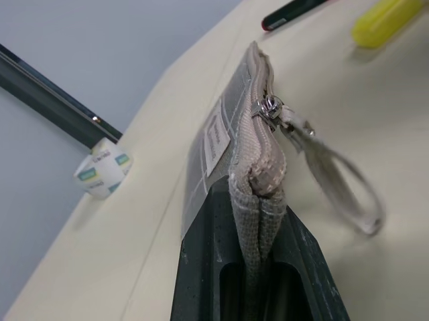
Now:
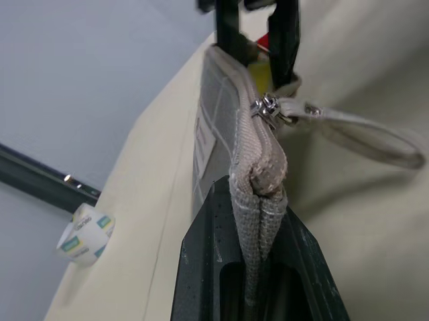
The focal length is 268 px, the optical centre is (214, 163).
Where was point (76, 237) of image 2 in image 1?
[93, 168]
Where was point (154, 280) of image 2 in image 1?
[166, 222]
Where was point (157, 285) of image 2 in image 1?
[169, 227]
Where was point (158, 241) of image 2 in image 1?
[175, 185]
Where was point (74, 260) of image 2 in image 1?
[89, 191]
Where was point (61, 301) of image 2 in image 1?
[72, 227]
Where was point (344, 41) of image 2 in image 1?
out of view
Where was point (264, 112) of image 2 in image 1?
on the gripper
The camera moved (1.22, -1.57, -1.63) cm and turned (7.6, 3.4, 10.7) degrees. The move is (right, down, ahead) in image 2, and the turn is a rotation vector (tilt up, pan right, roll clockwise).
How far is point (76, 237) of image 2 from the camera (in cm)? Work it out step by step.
Same point in image 1: (93, 168)
Lens distortion: small
With the camera's turn undone = (93, 168) rotated by (-7.6, -3.4, -10.7) degrees = (78, 229)
Disparity in y = 229 − 237 = -8 px, too small to triangulate
Depth ≈ 41.4 cm
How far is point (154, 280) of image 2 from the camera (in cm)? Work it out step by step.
Same point in image 1: (166, 222)
Lens distortion: small
With the camera's turn undone = (166, 222) rotated by (-7.6, -3.4, -10.7) degrees = (163, 271)
Disparity in x = 163 − 154 = 9 px, too small to triangulate
Depth ≈ 25.8 cm
